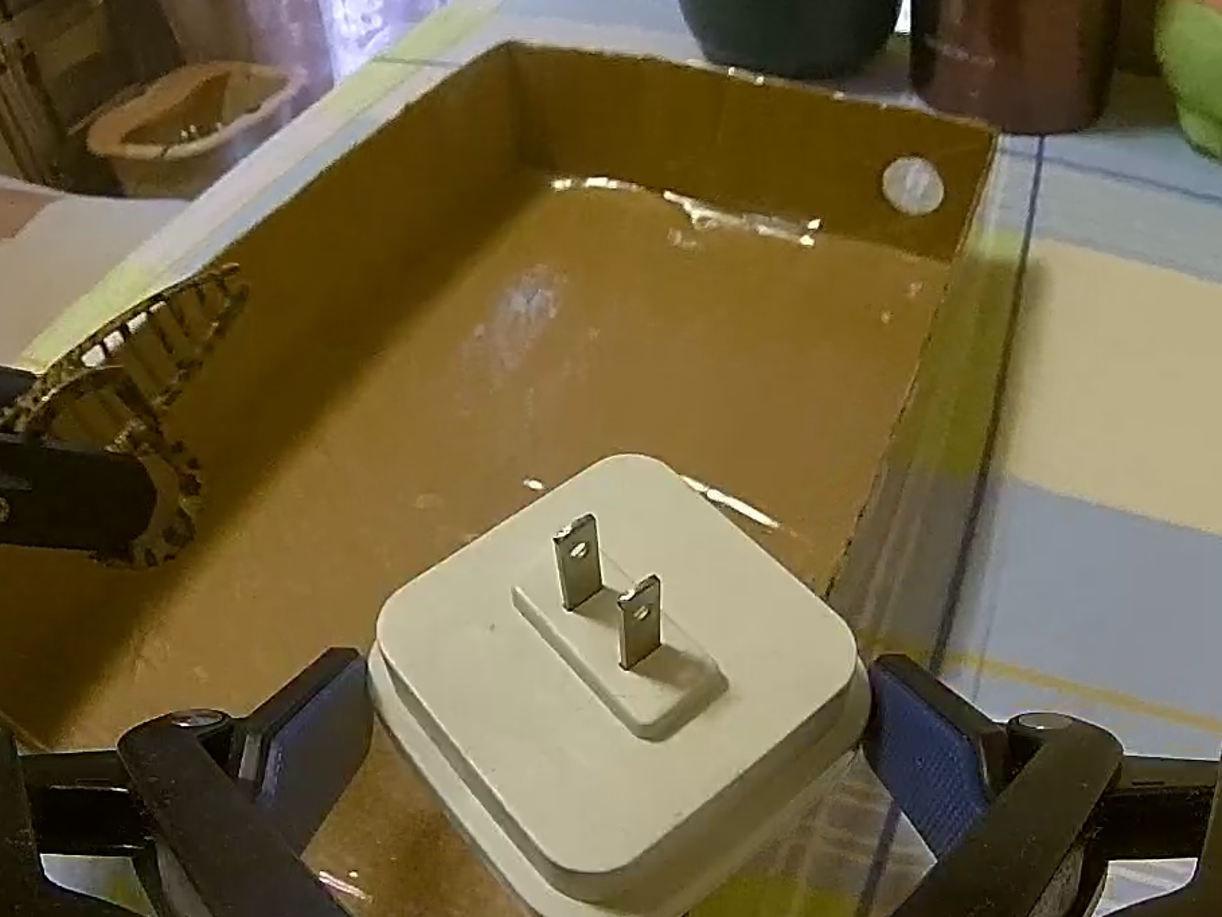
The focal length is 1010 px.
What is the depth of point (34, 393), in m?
0.17
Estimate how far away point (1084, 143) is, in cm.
45.0
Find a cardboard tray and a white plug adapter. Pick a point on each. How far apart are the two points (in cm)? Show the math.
Cardboard tray: pixel (572, 260), depth ≈ 39.6 cm
White plug adapter: pixel (609, 685), depth ≈ 11.8 cm
Gap across the image ≈ 9.9 cm
Depth gap = 39.6 − 11.8 = 27.8 cm
Distance = √(gap across the image² + depth gap²) = √(9.9² + 27.8²) = 29.5 cm
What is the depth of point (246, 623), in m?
0.28
